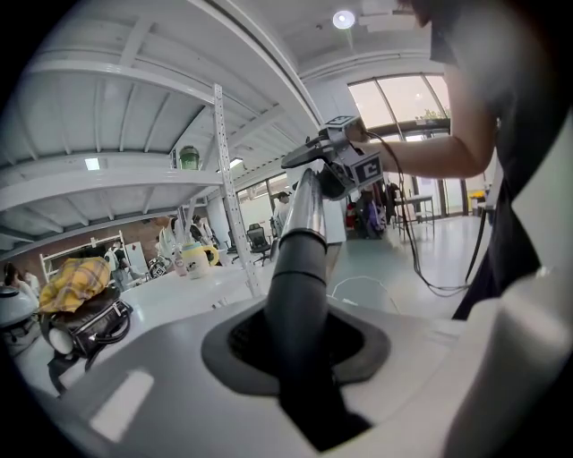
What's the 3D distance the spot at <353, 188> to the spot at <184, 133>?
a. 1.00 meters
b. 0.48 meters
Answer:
a. 1.00 meters
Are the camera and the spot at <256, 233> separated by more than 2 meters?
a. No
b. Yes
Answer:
b. Yes
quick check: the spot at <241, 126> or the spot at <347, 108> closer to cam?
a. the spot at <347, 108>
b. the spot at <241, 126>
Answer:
b. the spot at <241, 126>
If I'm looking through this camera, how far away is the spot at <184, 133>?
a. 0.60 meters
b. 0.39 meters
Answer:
a. 0.60 meters
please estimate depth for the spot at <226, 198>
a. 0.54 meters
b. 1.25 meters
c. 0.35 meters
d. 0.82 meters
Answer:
a. 0.54 meters
